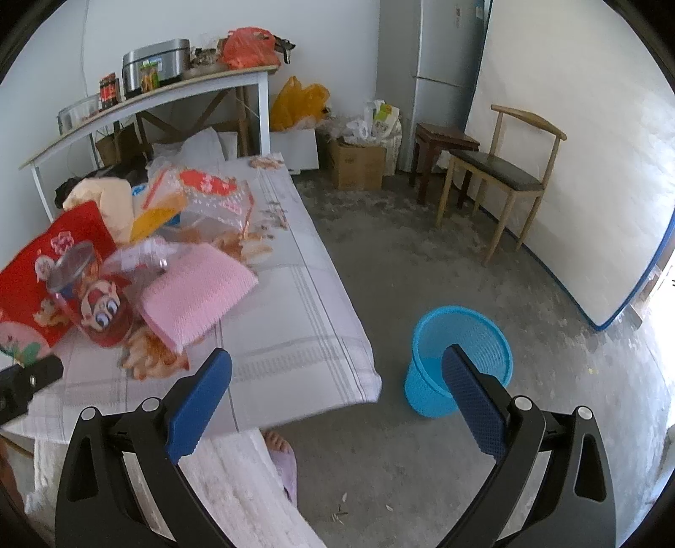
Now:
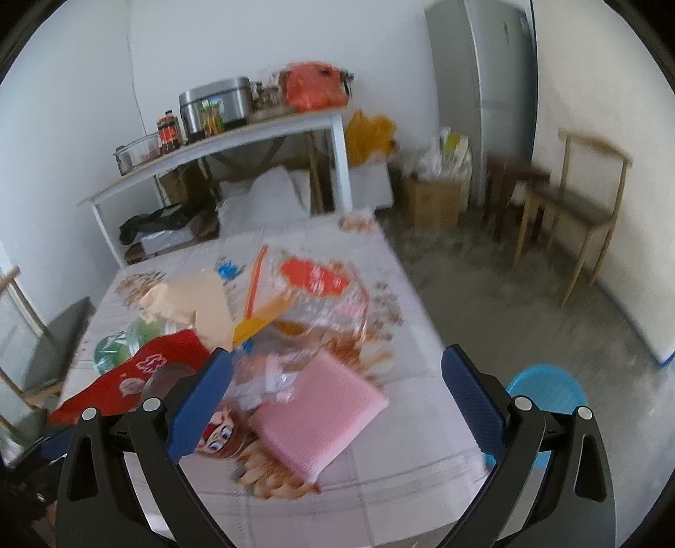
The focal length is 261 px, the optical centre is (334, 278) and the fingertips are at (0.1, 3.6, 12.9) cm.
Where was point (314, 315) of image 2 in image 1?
[200, 206]
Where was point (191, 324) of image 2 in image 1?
[96, 203]
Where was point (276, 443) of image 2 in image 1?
[151, 313]
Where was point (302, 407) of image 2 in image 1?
[176, 279]
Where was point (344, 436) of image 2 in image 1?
[214, 308]
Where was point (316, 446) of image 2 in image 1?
[183, 312]
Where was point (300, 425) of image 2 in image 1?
[172, 294]
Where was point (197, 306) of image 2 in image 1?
[104, 192]
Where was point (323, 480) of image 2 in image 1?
[192, 355]
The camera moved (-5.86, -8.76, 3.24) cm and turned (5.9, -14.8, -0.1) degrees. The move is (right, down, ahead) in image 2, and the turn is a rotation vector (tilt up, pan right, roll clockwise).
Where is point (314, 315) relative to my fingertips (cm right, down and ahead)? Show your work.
Same point in image 1: (200, 206)
Lens distortion: too large to triangulate
Depth ≈ 25.4 cm
Right of the camera ≈ -2.1 cm
Down from the camera ≈ 3.7 cm
From the fingertips = (right, down, depth) - fingertips = (-2.1, 3.7, 25.4) - (0.1, 3.6, 12.9) = (-2.2, 0.1, 12.5) cm
Between the fingers? no
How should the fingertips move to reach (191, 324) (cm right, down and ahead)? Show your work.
Same point in image 1: (96, 203)
Lens distortion: too large to triangulate
Depth ≈ 17.8 cm
Right of the camera ≈ -11.2 cm
Down from the camera ≈ 3.6 cm
From the fingertips = (right, down, depth) - fingertips = (-11.2, 3.6, 17.8) - (0.1, 3.6, 12.9) = (-11.3, 0.0, 4.9) cm
Between the fingers? no
